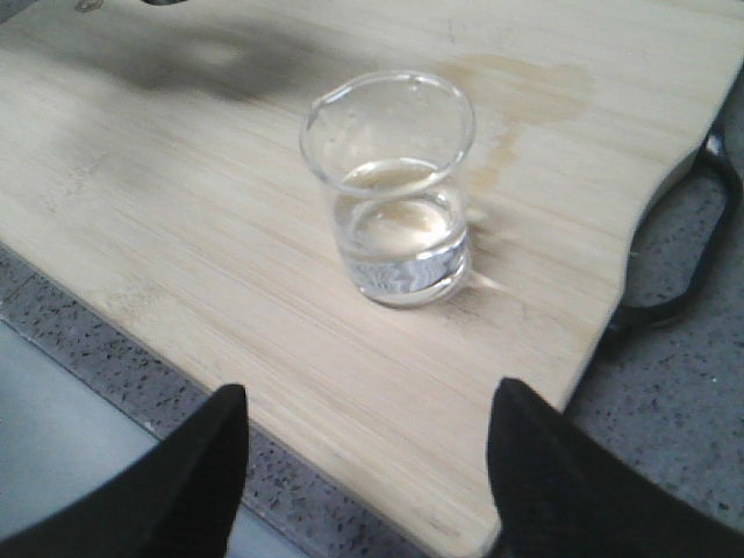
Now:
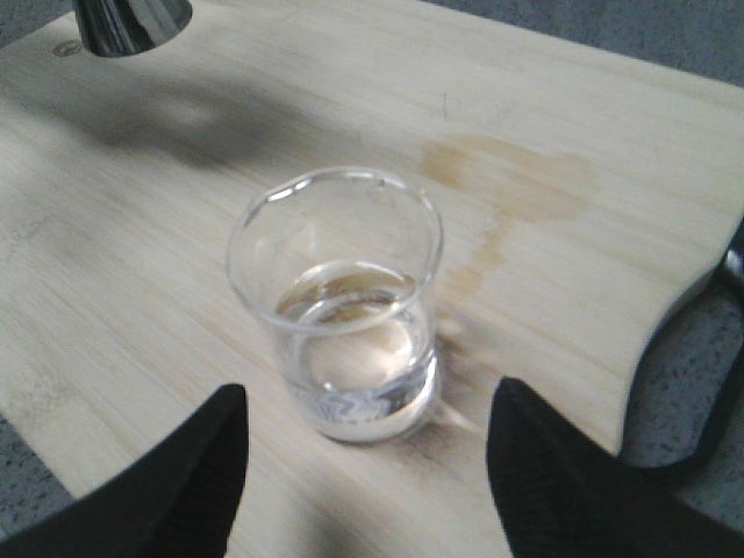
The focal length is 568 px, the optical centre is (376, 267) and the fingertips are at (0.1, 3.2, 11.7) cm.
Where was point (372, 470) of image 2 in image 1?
[422, 324]
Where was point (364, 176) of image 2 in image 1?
[402, 77]
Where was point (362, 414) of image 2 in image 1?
[410, 279]
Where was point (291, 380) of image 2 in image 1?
[350, 253]
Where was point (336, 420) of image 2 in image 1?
[389, 286]
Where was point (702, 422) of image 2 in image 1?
[690, 274]
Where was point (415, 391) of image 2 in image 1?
[451, 260]
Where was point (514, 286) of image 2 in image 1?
[526, 178]
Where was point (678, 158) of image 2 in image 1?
[663, 61]
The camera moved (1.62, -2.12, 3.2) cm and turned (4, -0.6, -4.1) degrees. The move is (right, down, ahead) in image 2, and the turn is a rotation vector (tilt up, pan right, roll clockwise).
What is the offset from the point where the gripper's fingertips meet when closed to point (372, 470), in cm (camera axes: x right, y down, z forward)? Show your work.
In image 1: (422, 324)
Lens distortion: small
With the camera's turn undone = (422, 324) rotated by (-4, 0.6, 4.1) degrees = (423, 368)
Disparity in y = 368 - 470 = -102 px
Pixels from centre = 368 - 267 = 101 px
Depth = (focal length * move down - pixels from centre * move ahead) / disparity = (568 * (-2.12) - 101 * 3.2) / (-102) = (-1204.16 - 323.2) / (-102) = -1527.36 / (-102) = 15.0 cm
Right of the camera = (x - centre x) * depth / focal length = (372 - 376) * 15.0 / 568 = -0.1 cm
Down from the camera = (y - centre y) * depth / focal length = (470 - 267) * 15.0 / 568 = 5.4 cm
Offset = (right, down, depth) - fingertips = (-0.1, 5.4, 15.0) - (0.1, 3.2, 11.7) = (-0.2, 2.2, 3.3) cm
Between the fingers? no
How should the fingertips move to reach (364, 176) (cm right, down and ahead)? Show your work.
In image 1: (402, 77)
Lens distortion: small
With the camera's turn undone = (402, 77) rotated by (-4, 0.6, 4.1) degrees = (419, 123)
Disparity in x = 419 - 364 = 55 px
Pixels from centre = 419 - 376 = 43 px
Depth = (focal length * move right - pixels from centre * move ahead) / disparity = (568 * 1.62 - 43 * 3.2) / 55 = (920.16 - 137.6) / 55 = 782.56 / 55 = 14.2 cm
Right of the camera = (x - centre x) * depth / focal length = (364 - 376) * 14.2 / 568 = -0.3 cm
Down from the camera = (y - centre y) * depth / focal length = (176 - 267) * 14.2 / 568 = -2.3 cm
Offset = (right, down, depth) - fingertips = (-0.3, -2.3, 14.2) - (0.1, 3.2, 11.7) = (-0.4, -5.5, 2.5) cm
Between the fingers? no
